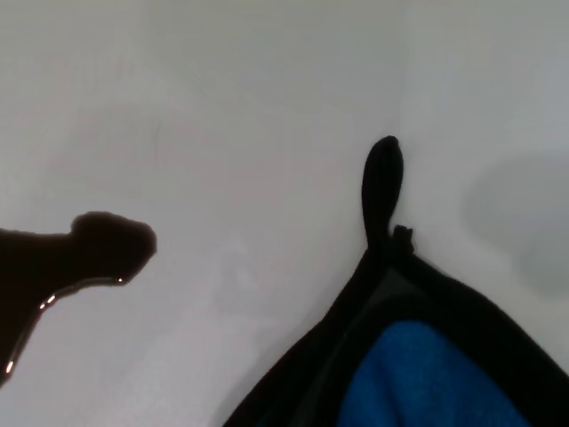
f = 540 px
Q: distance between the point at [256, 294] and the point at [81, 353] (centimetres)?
7.7 cm

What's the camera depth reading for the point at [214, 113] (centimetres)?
25.1 cm

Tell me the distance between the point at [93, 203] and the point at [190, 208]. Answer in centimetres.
4.2 cm

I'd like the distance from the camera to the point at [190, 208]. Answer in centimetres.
24.2 cm

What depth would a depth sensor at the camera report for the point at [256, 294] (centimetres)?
23.4 cm

